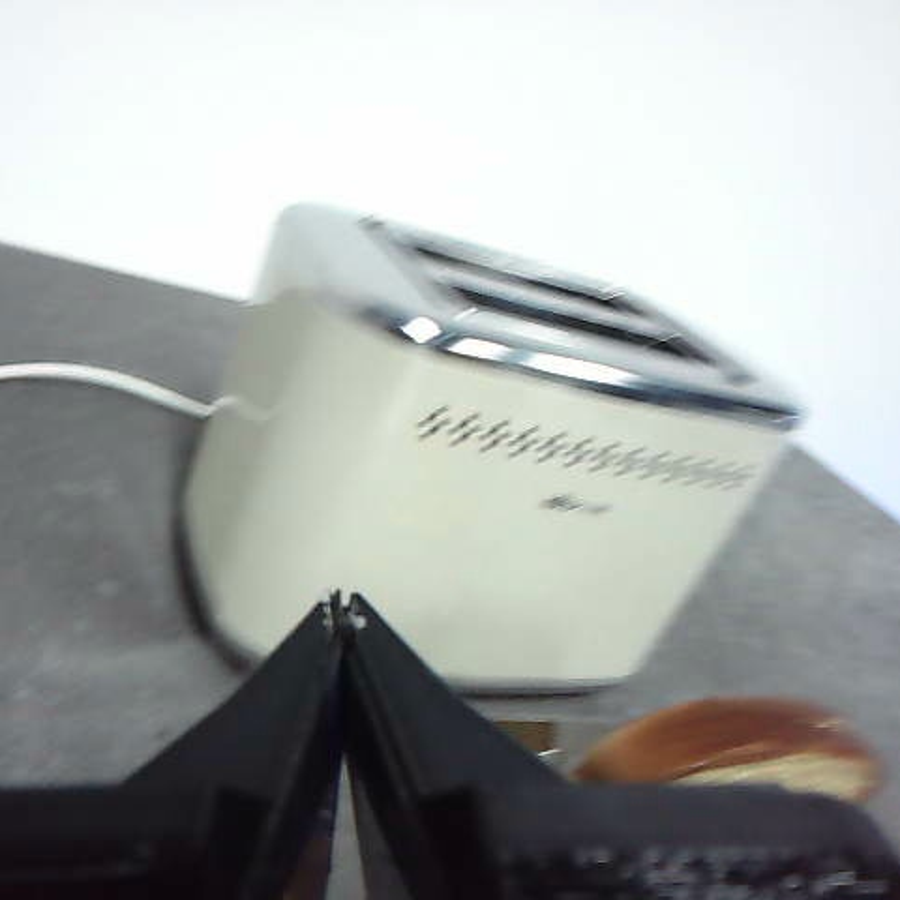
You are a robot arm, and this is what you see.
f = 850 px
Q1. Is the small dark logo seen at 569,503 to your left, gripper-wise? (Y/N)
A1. N

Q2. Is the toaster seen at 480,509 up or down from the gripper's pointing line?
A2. For pointing at the toaster seen at 480,509, the required vertical shift in the gripper's own frame is down.

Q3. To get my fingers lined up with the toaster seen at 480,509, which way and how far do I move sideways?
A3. For the toaster seen at 480,509: 5.4 centimeters to the right.

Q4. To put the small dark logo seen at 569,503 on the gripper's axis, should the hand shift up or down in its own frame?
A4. For pointing at the small dark logo seen at 569,503, the required vertical shift in the gripper frame is down.

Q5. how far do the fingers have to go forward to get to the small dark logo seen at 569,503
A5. 20.0 centimeters.

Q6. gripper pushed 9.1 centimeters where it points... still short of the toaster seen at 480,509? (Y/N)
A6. Y

